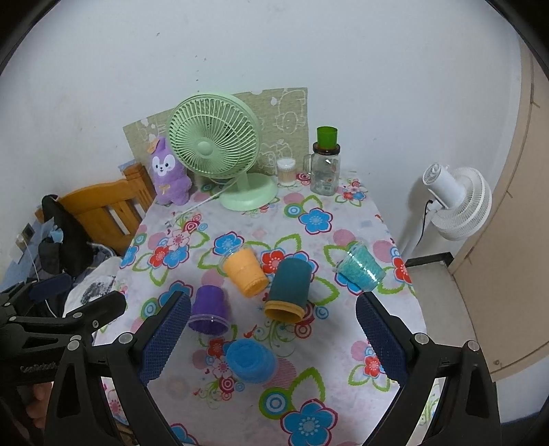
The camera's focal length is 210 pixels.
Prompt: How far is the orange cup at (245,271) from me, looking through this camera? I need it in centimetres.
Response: about 36.9 centimetres

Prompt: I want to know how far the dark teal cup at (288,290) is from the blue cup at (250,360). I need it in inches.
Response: about 5.2 inches

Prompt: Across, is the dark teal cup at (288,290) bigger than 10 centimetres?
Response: no

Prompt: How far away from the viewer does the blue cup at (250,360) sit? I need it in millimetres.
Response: about 242 millimetres

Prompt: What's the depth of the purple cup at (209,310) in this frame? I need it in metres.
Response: about 0.309 metres

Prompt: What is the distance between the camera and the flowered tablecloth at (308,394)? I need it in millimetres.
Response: about 258 millimetres

